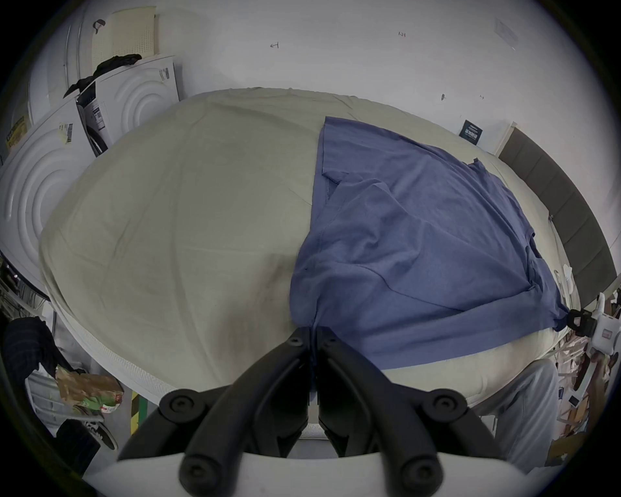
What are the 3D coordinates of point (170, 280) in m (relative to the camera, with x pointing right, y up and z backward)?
(-0.134, -0.031, -0.142)

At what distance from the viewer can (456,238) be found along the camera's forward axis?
0.201 metres

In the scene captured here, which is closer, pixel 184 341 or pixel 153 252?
pixel 184 341

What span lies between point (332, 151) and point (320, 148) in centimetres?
2.1

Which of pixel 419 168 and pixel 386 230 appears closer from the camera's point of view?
pixel 386 230

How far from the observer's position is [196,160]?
0.252 m

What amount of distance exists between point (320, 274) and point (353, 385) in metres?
0.097

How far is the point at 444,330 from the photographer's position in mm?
133

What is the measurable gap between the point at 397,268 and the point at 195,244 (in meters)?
0.203

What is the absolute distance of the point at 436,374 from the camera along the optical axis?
11.8cm

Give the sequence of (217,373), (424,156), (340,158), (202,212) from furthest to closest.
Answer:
(424,156), (340,158), (202,212), (217,373)

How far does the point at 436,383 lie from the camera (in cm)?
11.3

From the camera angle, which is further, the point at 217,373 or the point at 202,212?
the point at 202,212

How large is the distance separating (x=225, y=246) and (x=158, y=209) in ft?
0.430

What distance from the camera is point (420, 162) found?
0.304 meters

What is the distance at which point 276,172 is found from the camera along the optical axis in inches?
9.48

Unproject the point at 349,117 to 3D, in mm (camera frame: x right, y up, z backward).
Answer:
(109, 369, -428)

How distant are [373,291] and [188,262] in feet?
0.571

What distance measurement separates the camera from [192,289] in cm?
14.1

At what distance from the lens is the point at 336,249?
17.0 centimetres

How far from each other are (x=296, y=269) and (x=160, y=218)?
0.610 feet

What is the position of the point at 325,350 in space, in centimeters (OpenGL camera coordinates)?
(0.7, -4.9, -8.0)

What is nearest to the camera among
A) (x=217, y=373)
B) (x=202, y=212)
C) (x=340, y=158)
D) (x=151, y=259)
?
(x=217, y=373)
